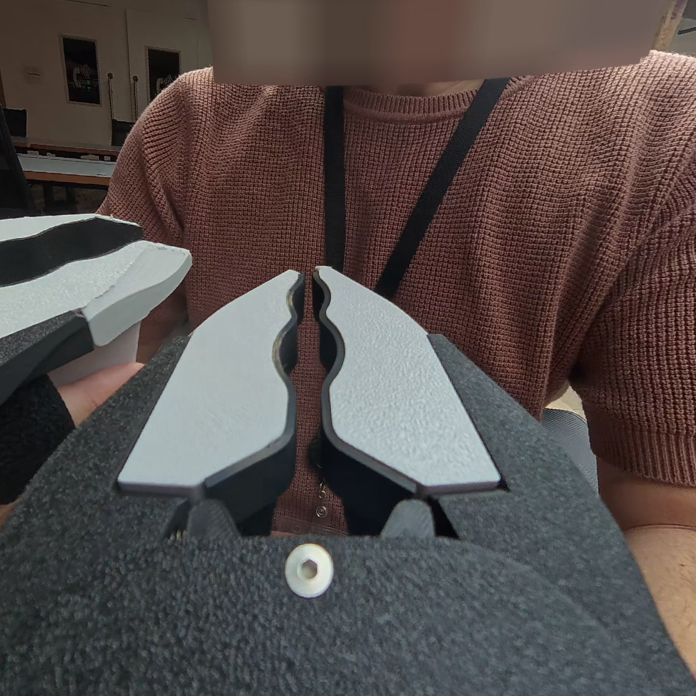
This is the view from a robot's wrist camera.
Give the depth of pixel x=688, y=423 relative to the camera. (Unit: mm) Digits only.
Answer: 245
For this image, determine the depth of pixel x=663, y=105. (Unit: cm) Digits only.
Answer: 24.1
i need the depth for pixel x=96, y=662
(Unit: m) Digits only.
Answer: 0.044
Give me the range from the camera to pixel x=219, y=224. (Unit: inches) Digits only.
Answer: 12.1
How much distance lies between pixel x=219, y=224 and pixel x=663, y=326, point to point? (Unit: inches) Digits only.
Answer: 12.1
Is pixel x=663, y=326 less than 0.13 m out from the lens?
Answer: no
